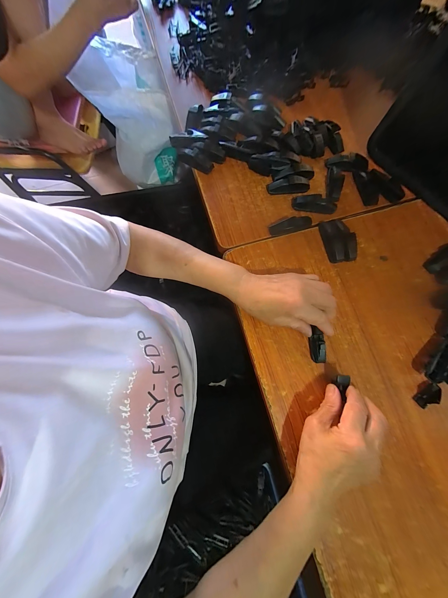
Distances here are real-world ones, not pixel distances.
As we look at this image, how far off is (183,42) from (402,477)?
2.870ft

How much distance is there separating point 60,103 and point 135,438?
1000 millimetres

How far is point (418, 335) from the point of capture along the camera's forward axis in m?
0.334

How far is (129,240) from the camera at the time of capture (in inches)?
11.92

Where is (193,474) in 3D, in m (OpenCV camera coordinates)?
(-0.085, 0.482, 0.582)

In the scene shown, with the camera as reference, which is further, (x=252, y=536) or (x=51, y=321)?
(x=252, y=536)

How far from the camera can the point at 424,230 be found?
1.239ft

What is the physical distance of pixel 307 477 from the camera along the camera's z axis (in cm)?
24.4

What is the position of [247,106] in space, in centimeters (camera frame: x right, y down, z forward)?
(4.7, -38.1, 41.9)

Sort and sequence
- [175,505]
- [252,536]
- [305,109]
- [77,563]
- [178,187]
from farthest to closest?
[178,187] > [175,505] > [305,109] > [252,536] > [77,563]

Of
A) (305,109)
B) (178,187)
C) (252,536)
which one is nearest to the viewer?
(252,536)

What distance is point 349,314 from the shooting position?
1.109 feet

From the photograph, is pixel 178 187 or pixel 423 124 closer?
pixel 423 124

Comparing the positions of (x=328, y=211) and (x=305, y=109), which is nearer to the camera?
(x=328, y=211)

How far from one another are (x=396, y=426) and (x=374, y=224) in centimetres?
32.2

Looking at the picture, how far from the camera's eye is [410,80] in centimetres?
30.8

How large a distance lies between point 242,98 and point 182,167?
0.390m

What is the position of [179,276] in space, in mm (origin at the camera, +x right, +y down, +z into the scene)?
(-68, -35, 327)

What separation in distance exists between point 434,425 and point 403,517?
12.8cm

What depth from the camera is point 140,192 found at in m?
0.714

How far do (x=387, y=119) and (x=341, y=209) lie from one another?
0.158 metres

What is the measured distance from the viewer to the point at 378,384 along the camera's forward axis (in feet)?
1.036

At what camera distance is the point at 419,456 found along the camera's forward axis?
295 mm
